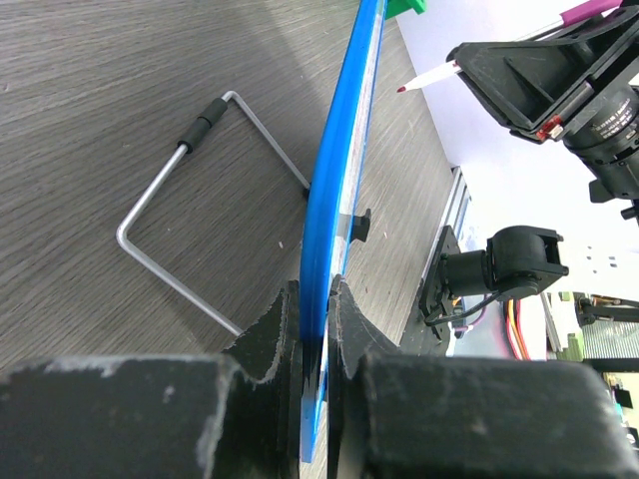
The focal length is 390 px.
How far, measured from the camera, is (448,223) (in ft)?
2.150

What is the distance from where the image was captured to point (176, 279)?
0.711 feet

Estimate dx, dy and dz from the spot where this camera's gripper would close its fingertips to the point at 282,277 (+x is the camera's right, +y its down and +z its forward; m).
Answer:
(-0.025, 0.008, 0.140)

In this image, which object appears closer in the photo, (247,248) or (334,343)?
(334,343)

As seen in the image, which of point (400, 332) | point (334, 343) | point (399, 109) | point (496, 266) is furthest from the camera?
point (399, 109)

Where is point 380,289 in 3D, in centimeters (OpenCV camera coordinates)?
(6.4, 5.1, 41.7)

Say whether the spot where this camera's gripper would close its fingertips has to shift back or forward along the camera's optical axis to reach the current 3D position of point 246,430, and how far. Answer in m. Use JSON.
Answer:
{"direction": "back", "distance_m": 0.108}

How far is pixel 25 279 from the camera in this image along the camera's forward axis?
0.161 metres

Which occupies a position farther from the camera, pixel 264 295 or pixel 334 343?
pixel 264 295

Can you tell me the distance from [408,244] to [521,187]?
0.391 metres

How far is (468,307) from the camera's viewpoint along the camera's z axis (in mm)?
638

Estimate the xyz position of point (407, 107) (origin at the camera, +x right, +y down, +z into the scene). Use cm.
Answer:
(13.4, -20.7, 60.0)

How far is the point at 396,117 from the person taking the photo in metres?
0.555

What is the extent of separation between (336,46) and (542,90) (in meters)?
0.241

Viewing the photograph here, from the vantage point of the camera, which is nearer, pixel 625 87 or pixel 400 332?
pixel 625 87

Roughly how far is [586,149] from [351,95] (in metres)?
0.306

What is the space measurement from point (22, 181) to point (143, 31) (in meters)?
0.121

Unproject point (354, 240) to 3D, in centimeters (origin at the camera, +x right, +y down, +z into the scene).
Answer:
(3.4, -0.1, 39.0)

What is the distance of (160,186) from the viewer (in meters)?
0.219

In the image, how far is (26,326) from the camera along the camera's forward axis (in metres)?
0.158

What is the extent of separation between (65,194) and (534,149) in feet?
2.427

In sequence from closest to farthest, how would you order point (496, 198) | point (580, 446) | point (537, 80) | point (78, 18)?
point (580, 446) → point (78, 18) → point (537, 80) → point (496, 198)

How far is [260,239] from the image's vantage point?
279 mm

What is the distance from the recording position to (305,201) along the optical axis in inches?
13.08

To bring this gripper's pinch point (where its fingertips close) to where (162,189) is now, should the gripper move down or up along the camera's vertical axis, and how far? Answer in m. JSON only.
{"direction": "up", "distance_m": 0.048}

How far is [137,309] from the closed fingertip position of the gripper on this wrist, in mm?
102
